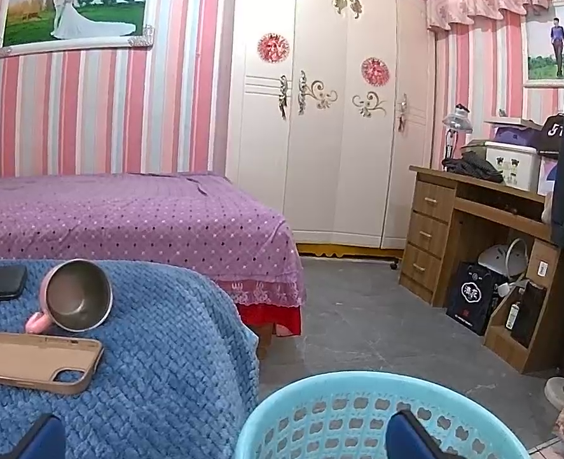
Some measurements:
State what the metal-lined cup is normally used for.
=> It is normally used for holding drinks.
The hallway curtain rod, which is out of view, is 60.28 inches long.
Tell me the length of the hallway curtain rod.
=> 60.28 inches
Next: the light-blue plastic basket located at 312,442 or the wooden desk located at 477,238, which is closer to the camera?
=> the light-blue plastic basket
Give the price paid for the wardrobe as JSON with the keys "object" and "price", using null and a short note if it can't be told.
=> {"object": "wardrobe", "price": null, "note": "The price can't be told from the photo."}
Find the depth of the spot at pixel 178,64. A rough figure will do.
=> 2.8 meters
I'm checking: the spot at pixel 91,366 further than 0.1 meters from the camera? True or false?
=> true
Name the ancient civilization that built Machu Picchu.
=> The Inca
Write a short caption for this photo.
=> Bedroom with pink striped walls
